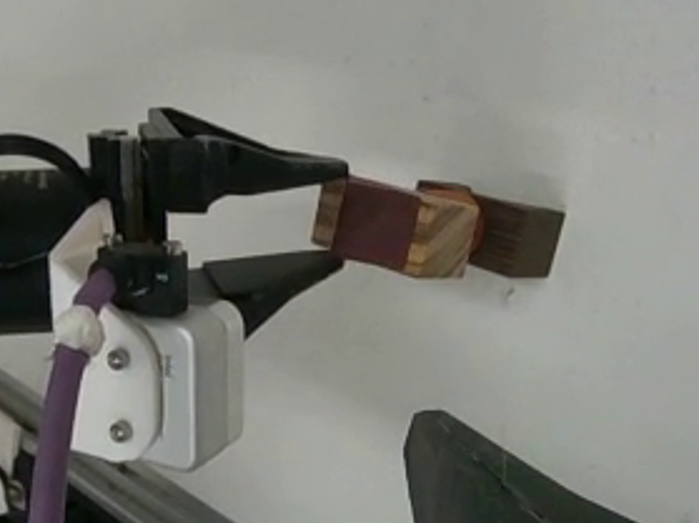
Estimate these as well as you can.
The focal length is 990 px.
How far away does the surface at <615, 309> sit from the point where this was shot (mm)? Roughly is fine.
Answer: 428 mm
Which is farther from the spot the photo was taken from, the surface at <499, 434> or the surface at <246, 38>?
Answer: the surface at <246, 38>
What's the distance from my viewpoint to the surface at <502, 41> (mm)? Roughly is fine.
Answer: 465 mm
